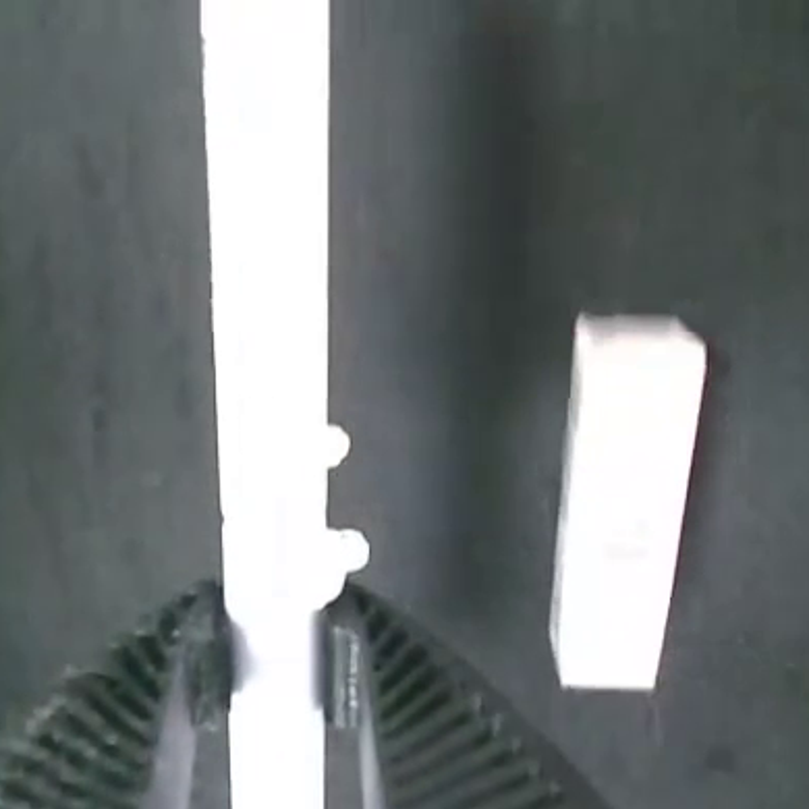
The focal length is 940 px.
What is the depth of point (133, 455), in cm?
16.5
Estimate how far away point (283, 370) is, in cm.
11.1
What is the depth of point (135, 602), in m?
0.179
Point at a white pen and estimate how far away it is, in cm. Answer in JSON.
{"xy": [266, 312], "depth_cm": 10.9}
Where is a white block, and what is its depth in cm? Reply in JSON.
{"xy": [627, 500], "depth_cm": 14.7}
